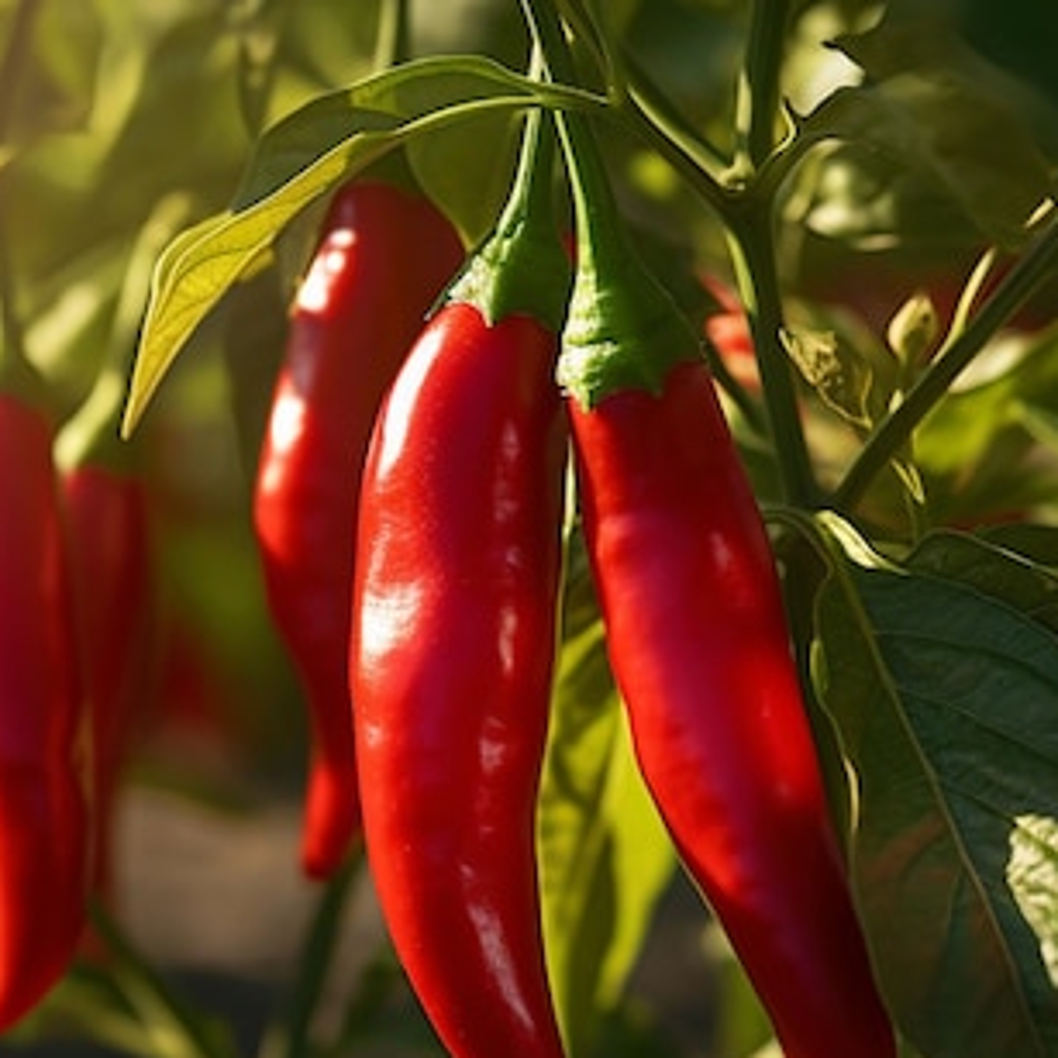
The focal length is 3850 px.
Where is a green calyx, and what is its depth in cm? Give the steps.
Pixel: (615, 294)
Opposite edges: (577, 115), (632, 387)
Apparent size = √((632 - 577)² + (387 - 115)²) = 278 px
Physical size ≈ 3.3 cm
Depth = focal length × physical size / apparent size = 3850 × 3.3 / 278 = 45.7 cm
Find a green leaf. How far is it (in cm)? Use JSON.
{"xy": [987, 859], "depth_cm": 43.6}
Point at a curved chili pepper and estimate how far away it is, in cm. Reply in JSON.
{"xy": [477, 666], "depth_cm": 45.6}
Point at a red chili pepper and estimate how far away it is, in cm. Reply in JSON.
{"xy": [725, 687], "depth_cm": 44.8}
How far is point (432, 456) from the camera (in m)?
0.460
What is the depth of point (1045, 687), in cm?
44.0
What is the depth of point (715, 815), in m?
0.447
